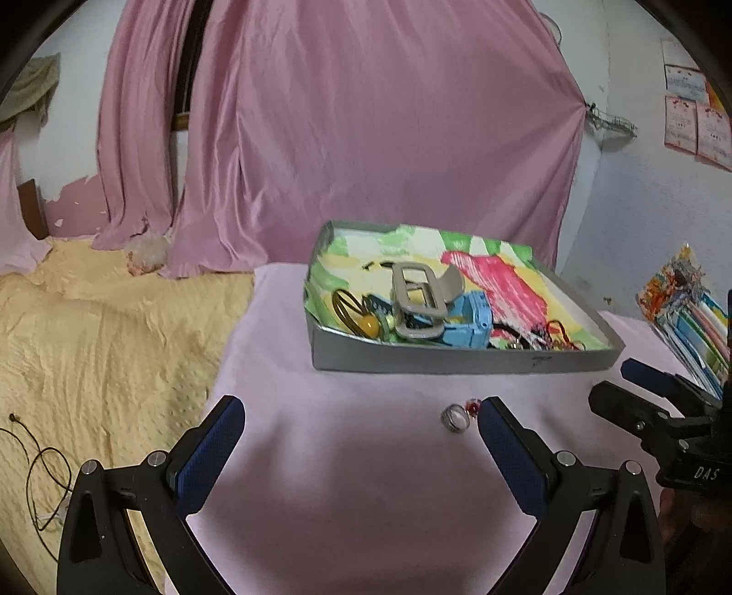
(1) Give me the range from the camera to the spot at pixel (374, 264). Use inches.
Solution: 13.3 inches
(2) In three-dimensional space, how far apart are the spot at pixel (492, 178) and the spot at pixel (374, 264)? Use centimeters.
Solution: 89.1 centimeters
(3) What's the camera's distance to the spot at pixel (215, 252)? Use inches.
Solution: 28.2 inches
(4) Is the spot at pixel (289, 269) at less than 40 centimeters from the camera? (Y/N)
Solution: Y
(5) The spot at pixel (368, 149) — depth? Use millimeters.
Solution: 832 millimeters
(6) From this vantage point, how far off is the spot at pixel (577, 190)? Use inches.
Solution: 38.8 inches
